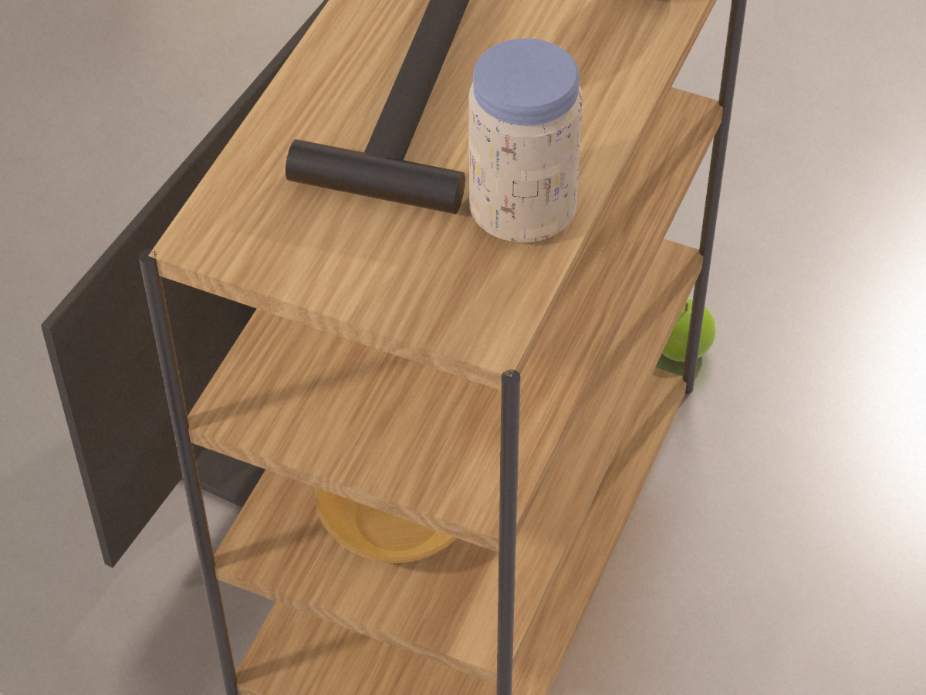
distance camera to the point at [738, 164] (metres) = 2.02
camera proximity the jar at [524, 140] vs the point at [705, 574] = jar at [524, 140]
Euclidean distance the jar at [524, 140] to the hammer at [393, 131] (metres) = 0.13
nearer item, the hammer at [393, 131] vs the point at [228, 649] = hammer at [393, 131]
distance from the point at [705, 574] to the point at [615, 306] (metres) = 0.38
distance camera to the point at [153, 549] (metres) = 1.73
